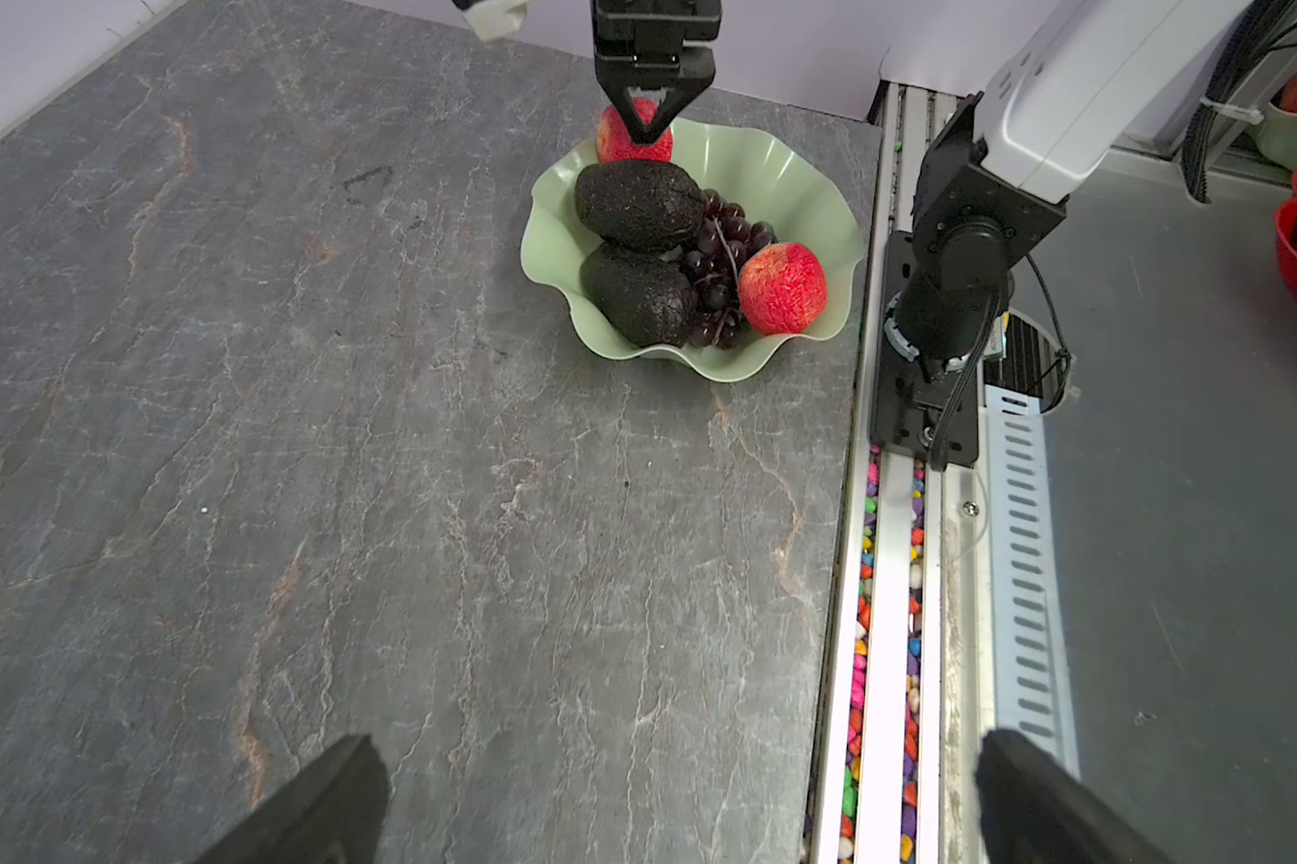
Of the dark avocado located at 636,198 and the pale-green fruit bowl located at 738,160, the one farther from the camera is the pale-green fruit bowl.
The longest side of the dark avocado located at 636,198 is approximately 3.3 inches.
